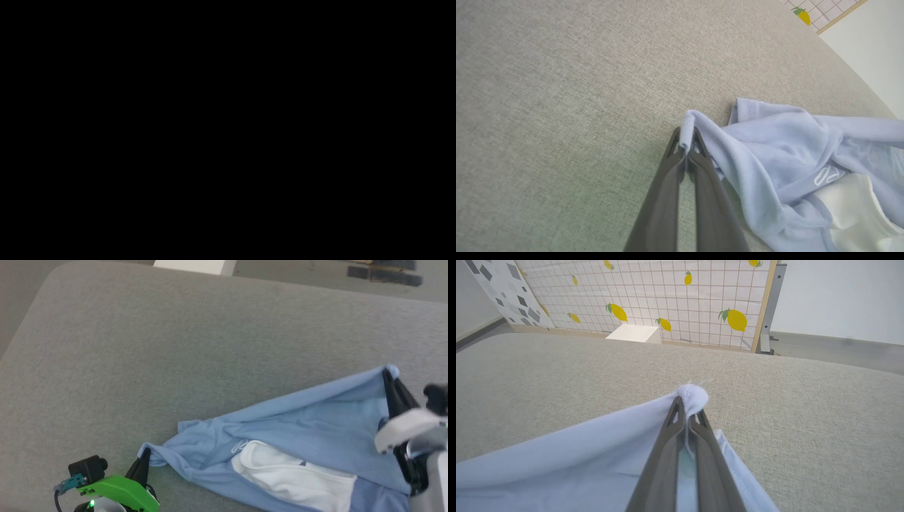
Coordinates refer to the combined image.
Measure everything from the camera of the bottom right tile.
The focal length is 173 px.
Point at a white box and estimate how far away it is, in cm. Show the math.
Position in the image: (632, 333)
Edge pixels: (613, 331), (660, 335)
Apparent span = sqrt((660 - 613)**2 + (335 - 331)**2) = 47 px
Physical span ~ 23.2 cm
Depth = focal length * physical span / apparent span = 173 * 23.2 / 47 = 85.4 cm
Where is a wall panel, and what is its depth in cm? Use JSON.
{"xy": [680, 299], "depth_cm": 69.4}
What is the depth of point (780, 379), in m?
0.244
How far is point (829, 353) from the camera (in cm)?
81.5
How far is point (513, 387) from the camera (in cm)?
27.7
